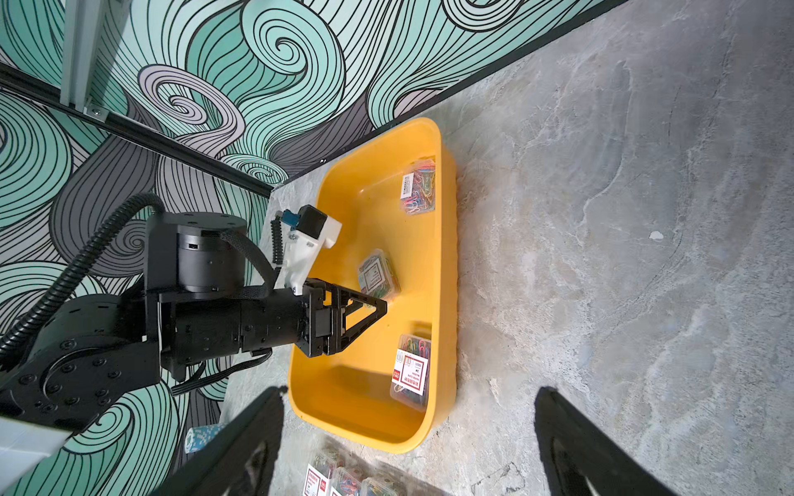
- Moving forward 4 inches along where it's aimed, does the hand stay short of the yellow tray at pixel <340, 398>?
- Yes
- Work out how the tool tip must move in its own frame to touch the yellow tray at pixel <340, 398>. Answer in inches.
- 3.5 inches left, 10.2 inches down, 7.5 inches forward
